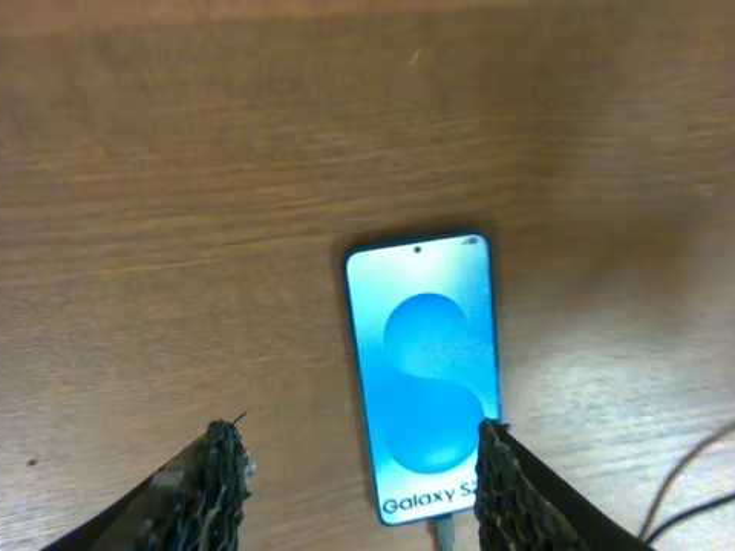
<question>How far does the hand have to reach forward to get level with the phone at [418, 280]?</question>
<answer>151 mm</answer>
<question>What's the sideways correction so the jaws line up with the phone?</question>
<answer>right: 25 mm</answer>
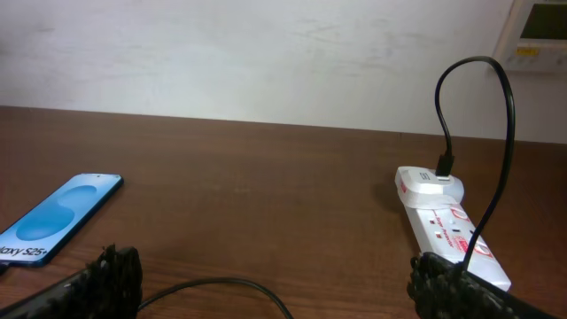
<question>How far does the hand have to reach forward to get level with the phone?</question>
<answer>171 mm</answer>
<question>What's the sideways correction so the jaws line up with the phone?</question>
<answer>left: 269 mm</answer>
